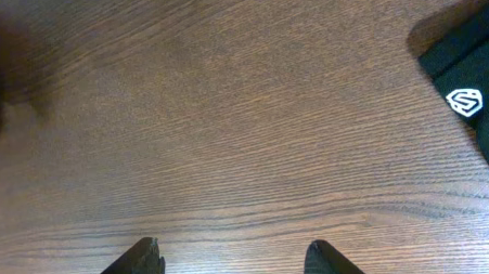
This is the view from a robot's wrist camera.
Prompt: Report x, y, z in centimeters for the small white logo, relative to the camera, with axes x right, y down, z forward.
Response: (12.6, -1.5, 18.9)

